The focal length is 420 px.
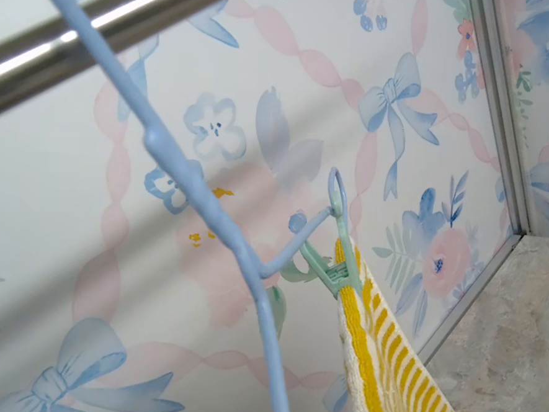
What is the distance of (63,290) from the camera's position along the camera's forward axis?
1.385 ft

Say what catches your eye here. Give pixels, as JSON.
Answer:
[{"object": "blue hanger wire", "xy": [187, 177]}]

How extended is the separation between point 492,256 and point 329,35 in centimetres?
55.6

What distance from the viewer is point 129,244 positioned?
1.491 ft

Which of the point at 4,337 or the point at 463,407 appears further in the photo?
the point at 463,407

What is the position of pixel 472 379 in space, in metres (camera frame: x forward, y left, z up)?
(0.598, -0.315, -0.258)

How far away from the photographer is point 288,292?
1.839 ft

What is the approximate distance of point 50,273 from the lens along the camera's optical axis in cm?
41.7

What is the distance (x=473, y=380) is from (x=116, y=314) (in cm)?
52.2

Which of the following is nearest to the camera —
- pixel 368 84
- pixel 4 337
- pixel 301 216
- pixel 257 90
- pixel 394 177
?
pixel 4 337

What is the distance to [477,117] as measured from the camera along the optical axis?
0.77 meters

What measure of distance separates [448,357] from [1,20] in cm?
69.4

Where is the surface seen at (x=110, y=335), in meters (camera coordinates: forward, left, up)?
(0.444, 0.167, -0.129)

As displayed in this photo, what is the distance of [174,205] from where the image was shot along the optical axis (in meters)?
0.48

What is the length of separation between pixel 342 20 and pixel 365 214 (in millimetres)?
250

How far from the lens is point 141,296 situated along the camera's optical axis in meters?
0.46

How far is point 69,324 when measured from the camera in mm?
424
